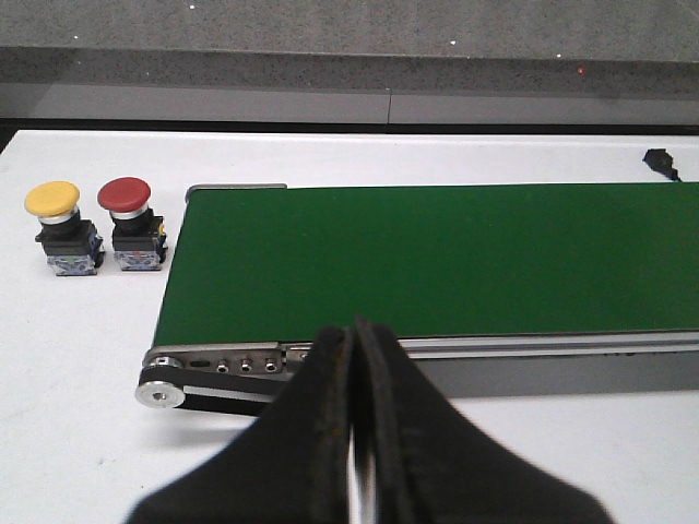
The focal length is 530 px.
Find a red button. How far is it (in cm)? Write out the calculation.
Location: (125, 195)
Edge pixels: (98, 194), (150, 194)
Span in pixels = 150 - 98 = 52 px
Real span ≈ 3.8 cm
Depth = focal length · real span / span in pixels = 530 · 3.8 / 52 = 38.7 cm
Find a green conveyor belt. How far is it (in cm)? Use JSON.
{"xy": [275, 264], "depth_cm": 37.3}
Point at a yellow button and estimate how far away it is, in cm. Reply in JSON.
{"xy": [51, 199], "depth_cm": 40.8}
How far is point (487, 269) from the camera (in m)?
0.375
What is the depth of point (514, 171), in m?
0.572
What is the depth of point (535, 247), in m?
0.393
